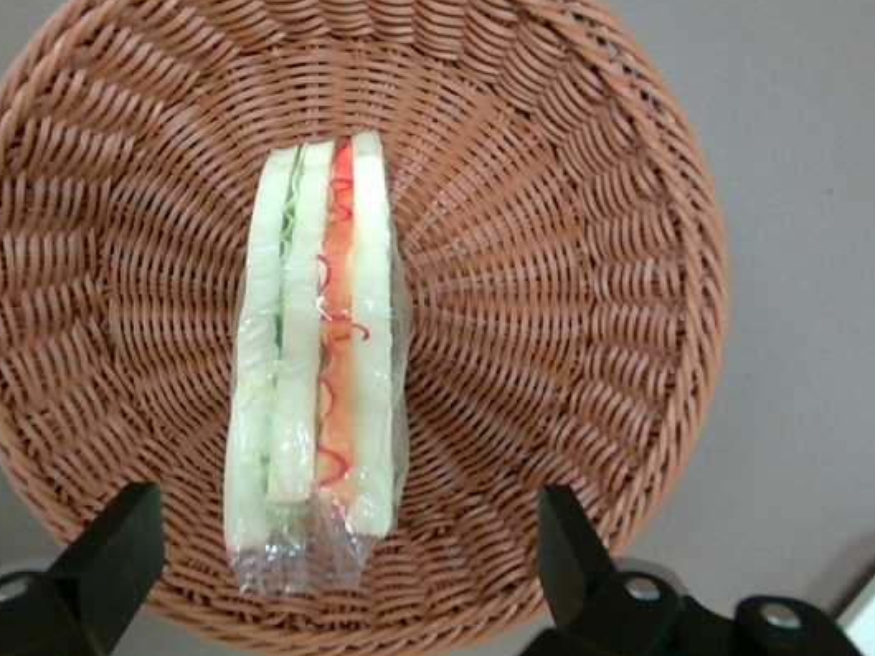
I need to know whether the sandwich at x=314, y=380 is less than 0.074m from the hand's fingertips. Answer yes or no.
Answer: yes
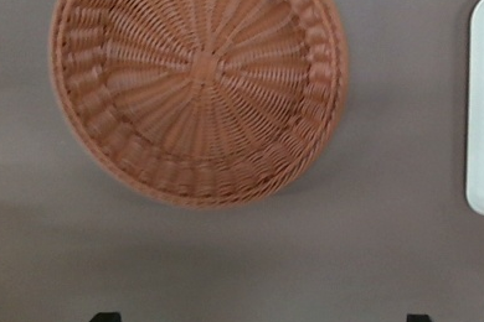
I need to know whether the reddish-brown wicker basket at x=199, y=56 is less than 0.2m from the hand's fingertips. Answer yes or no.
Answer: no
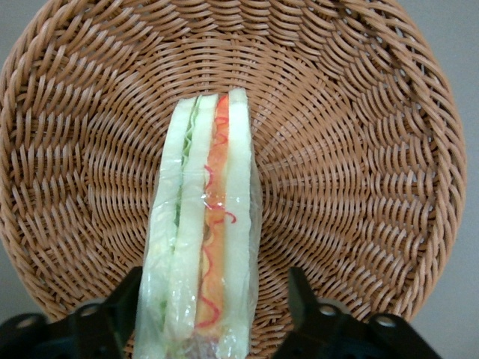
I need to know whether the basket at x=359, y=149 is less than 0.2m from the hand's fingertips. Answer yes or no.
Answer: yes
